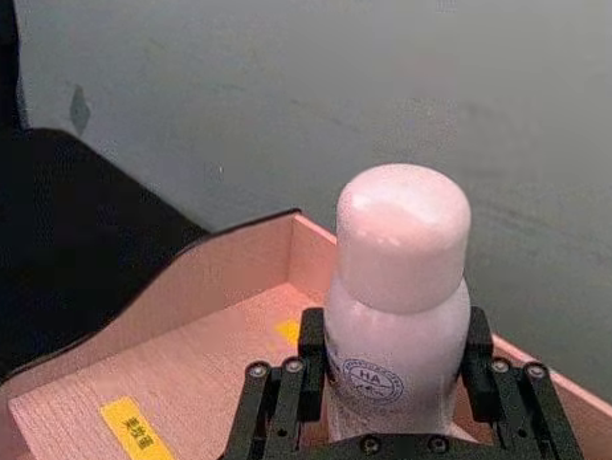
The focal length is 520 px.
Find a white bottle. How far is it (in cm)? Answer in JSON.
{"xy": [396, 306], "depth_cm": 12.5}
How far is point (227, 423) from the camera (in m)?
0.253
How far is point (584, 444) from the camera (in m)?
0.232
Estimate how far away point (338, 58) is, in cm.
40.8
